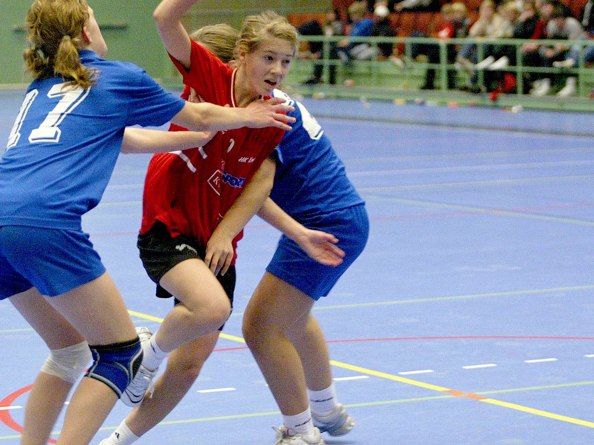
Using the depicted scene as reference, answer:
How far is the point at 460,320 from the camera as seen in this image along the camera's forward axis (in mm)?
6908

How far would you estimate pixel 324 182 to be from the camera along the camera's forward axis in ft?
15.7

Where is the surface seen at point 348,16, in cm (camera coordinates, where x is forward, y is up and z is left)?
(2743, 437, -109)

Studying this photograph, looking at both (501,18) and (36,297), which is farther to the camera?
(501,18)

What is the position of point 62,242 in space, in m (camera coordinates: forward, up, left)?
(3.80, -0.06, 0.69)

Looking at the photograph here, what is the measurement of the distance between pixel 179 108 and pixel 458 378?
2.23m

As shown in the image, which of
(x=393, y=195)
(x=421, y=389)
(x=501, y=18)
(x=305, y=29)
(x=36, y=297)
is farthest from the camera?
(x=305, y=29)

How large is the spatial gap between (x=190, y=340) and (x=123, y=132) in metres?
0.75

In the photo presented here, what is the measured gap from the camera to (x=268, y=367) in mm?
4636

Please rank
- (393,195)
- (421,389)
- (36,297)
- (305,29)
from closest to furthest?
(36,297)
(421,389)
(393,195)
(305,29)

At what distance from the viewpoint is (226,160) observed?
453 cm

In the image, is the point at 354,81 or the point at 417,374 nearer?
the point at 417,374

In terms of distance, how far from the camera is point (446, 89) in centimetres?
2311

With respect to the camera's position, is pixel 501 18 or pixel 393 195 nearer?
pixel 393 195

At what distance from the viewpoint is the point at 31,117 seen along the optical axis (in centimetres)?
400

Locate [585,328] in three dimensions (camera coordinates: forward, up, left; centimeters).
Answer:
(669, -55, -149)

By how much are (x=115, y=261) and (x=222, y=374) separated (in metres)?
3.12

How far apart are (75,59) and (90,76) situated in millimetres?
70

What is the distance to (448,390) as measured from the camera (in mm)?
5567

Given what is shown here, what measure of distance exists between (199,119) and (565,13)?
1797 cm

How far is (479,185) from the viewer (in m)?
12.5

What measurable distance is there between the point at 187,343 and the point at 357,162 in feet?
34.1

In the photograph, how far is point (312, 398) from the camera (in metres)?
4.94
